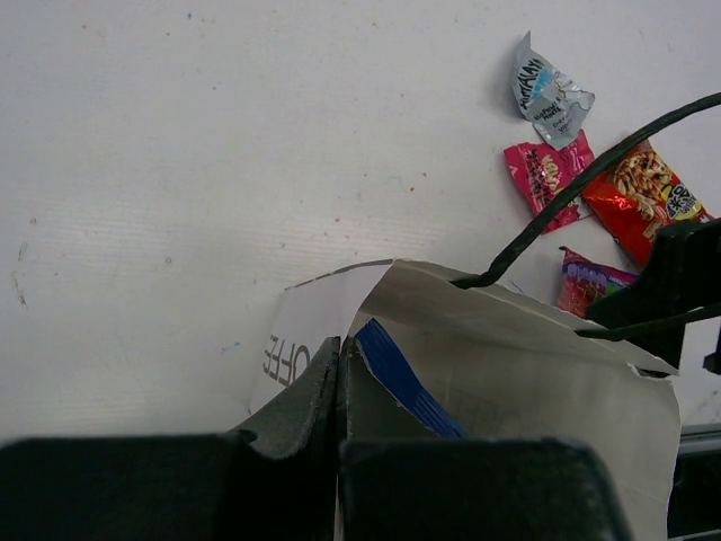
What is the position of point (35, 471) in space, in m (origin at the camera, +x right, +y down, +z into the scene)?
(-0.024, 0.014, 0.032)

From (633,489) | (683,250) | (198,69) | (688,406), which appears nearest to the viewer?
(633,489)

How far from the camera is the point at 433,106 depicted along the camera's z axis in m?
0.41

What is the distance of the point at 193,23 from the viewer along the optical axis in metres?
0.35

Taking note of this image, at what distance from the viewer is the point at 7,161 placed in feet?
1.00

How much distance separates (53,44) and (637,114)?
551 mm

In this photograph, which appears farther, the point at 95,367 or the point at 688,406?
the point at 688,406

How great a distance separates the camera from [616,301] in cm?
29.7

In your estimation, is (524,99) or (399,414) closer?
(399,414)

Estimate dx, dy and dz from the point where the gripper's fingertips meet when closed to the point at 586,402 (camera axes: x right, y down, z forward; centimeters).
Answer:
(10.3, 3.1, 4.0)

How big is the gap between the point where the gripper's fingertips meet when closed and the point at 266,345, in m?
0.20

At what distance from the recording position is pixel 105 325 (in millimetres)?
311

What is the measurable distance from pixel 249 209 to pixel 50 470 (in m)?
0.33

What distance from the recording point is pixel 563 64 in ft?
1.50

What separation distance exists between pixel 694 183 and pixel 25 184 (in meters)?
0.64

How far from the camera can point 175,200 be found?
0.33 meters

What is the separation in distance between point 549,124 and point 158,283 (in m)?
0.38

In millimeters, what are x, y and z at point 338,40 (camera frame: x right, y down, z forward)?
(-26, -208, 388)

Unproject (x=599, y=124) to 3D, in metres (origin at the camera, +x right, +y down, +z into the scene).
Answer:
(0.245, -0.158, 0.460)

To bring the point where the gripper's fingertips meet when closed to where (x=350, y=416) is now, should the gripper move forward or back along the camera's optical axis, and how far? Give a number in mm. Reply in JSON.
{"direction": "back", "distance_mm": 65}

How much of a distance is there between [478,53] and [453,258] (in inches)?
8.17

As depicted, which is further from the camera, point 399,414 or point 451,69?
point 451,69

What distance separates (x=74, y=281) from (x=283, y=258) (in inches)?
5.82

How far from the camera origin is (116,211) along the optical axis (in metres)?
0.32

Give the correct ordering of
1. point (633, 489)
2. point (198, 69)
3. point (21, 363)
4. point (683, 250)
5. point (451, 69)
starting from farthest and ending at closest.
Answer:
1. point (451, 69)
2. point (198, 69)
3. point (21, 363)
4. point (683, 250)
5. point (633, 489)

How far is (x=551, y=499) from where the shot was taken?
0.03 meters

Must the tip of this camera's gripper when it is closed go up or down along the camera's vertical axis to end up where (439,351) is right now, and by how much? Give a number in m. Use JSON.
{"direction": "down", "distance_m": 0.028}
